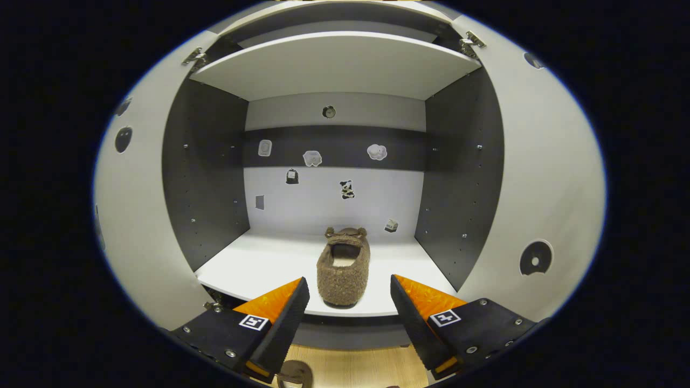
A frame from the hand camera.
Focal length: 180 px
**In this photo, does the point at (290,296) lie less than 0.17 metres from the point the shot was taken from? Return a boolean.**
True

**Along the viewing direction, how far away is the point at (272,90) in metres? Answer in a sentence.**
The camera is 0.342 metres from the point at (272,90).

**From where this photo was taken, how far away is the point at (378,182) in metres? Answer in a sentence.**
The point at (378,182) sits about 0.436 metres away.

**How far is the point at (370,111) from where the picture was taken in metres? Tell me briefly.**
Looks like 0.391 metres.

**Say the depth of the point at (385,250). [metres] Answer in a sentence.**
The depth is 0.400 metres.

**Distance from the point at (290,296) to the point at (284,175) in metres? Tell me briefly.**
Somewhere around 0.384 metres.

